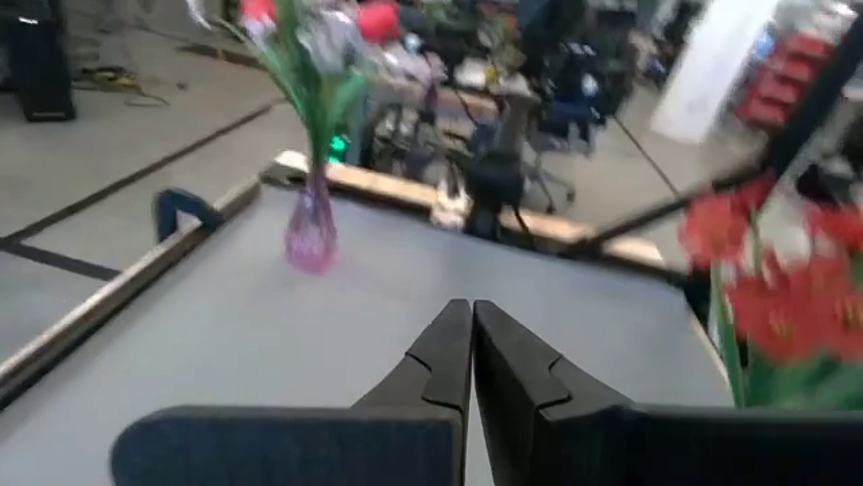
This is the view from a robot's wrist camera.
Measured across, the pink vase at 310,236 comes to 2.2 inches.
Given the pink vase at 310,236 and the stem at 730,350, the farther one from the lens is the pink vase.
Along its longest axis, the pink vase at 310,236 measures 5.2 inches.
